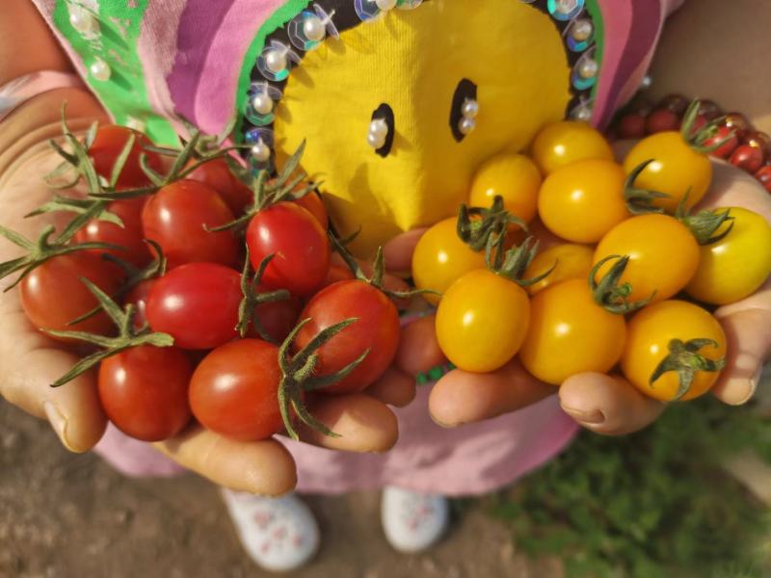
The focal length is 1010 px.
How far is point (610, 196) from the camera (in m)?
0.27
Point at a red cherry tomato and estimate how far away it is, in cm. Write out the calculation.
Pixel: (355, 334)
Edge pixels: (343, 281), (362, 389)
Apparent size = sqrt((362 - 343)^2 + (389 - 281)^2) = 110 px
Actual size: about 2.6 cm
Depth = focal length * actual size / apparent size = 1010 * 2.6 / 110 = 23.9 cm
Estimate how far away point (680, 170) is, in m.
0.27
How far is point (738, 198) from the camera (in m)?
0.28
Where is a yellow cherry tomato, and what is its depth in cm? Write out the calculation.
Pixel: (571, 333)
Edge pixels: (519, 355), (620, 315)
Apparent size = sqrt((620 - 519)^2 + (355 - 315)^2) = 109 px
Actual size: about 2.7 cm
Depth = focal length * actual size / apparent size = 1010 * 2.7 / 109 = 25.0 cm
